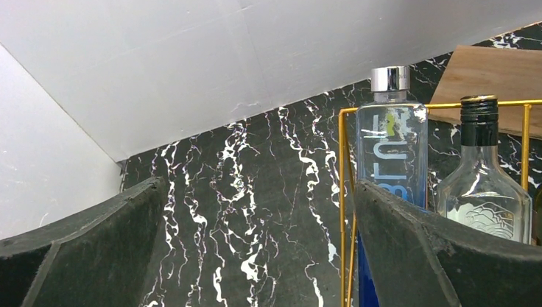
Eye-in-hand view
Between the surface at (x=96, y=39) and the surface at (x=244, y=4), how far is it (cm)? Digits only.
27.4
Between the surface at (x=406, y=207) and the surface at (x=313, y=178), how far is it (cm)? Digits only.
45.8
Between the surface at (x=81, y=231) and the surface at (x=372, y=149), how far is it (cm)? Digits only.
25.8
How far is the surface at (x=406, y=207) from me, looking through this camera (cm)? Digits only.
10.5
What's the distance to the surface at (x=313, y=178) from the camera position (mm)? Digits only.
562
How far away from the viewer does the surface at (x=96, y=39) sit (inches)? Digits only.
22.0
